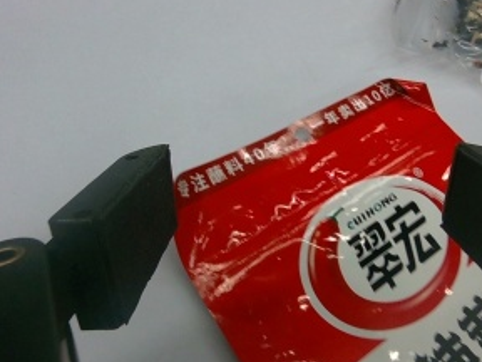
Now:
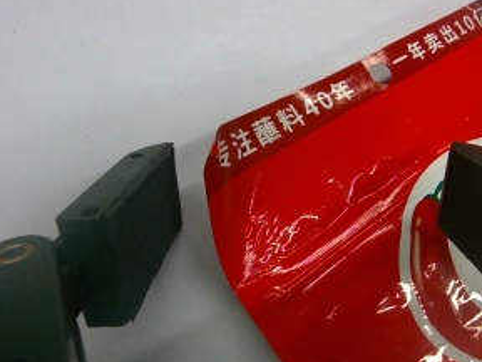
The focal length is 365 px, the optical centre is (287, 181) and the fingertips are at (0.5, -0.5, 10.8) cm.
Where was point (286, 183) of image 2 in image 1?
[228, 208]
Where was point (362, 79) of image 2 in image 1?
[288, 139]
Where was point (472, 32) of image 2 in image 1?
[379, 102]
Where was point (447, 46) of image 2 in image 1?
[357, 113]
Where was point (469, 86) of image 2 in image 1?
[373, 141]
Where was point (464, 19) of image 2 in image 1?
[372, 93]
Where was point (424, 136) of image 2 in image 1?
[333, 177]
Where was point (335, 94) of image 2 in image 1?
[267, 150]
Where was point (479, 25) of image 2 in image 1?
[385, 97]
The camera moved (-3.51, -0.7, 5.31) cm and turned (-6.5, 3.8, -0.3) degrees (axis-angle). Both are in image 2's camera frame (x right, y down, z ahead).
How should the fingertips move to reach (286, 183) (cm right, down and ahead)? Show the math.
Match in image 1: (228, 208)
Lens distortion: small
Corrected for the turn = (228, 208) rotated by (6.5, -3.8, 0.3) degrees = (203, 166)
Shift in x = 203 - 286 = -83 px
Pixels from centre = 203 - 287 = -84 px
Depth = (focal length · move right - pixels from centre · move ahead) / shift = (365 · (-3.51) - (-84) · 5.31) / (-83) = (-1281.15 - (-446.04)) / (-83) = -835.11 / (-83) = 10.1 cm
Right of the camera = (x - centre x) · depth / focal length = (286 - 287) · 10.1 / 365 = 0.0 cm
Down from the camera = (y - centre y) · depth / focal length = (183 - 181) · 10.1 / 365 = 0.1 cm
Offset = (right, down, depth) - fingertips = (0.0, 0.1, 10.1) - (0.5, -0.5, 10.8) = (-0.5, 0.6, -0.7) cm
Between the fingers? yes
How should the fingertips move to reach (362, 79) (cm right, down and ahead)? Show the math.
Match in image 1: (288, 139)
Lens distortion: small
Corrected for the turn = (288, 139) rotated by (6.5, -3.8, 0.3) degrees = (264, 96)
Shift in x = 264 - 362 = -98 px
Pixels from centre = 264 - 287 = -23 px
Depth = (focal length · move right - pixels from centre · move ahead) / shift = (365 · (-3.51) - (-23) · 5.31) / (-98) = (-1281.15 - (-122.13)) / (-98) = -1159.02 / (-98) = 11.8 cm
Right of the camera = (x - centre x) · depth / focal length = (362 - 287) · 11.8 / 365 = 2.4 cm
Down from the camera = (y - centre y) · depth / focal length = (79 - 181) · 11.8 / 365 = -3.3 cm
Offset = (right, down, depth) - fingertips = (2.4, -3.3, 11.8) - (0.5, -0.5, 10.8) = (1.9, -2.8, 1.0) cm
Between the fingers? no
